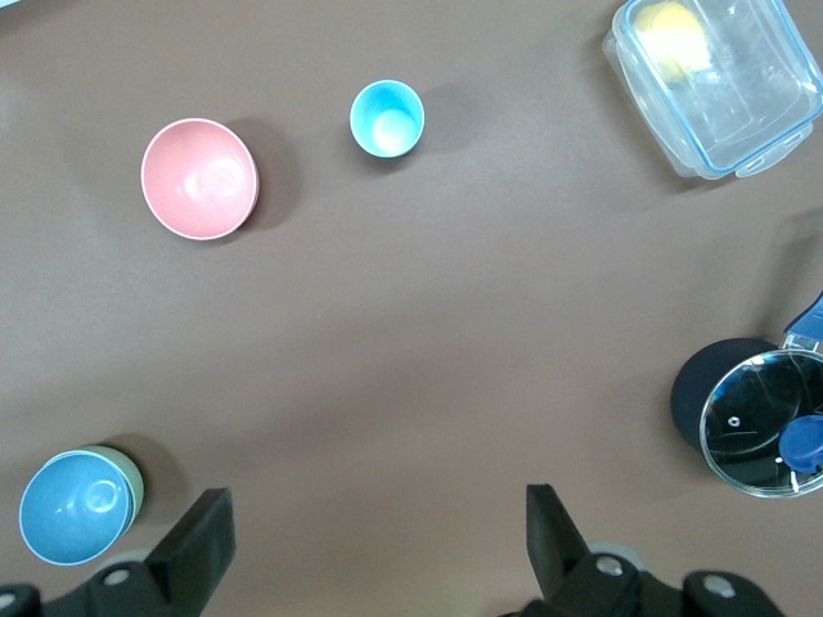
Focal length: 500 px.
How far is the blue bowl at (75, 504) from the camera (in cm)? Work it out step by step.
True span ≈ 13.0 cm
Edge pixels: (37, 472), (110, 545)
Span in the image = √((110 − 37)² + (545 − 472)²) = 103 px
Distance from the camera = focal length × true span ÷ span in the image = 500 × 13.0 ÷ 103 = 63.1 cm
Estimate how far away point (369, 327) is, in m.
0.62
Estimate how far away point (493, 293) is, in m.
0.61
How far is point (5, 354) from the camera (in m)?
0.67
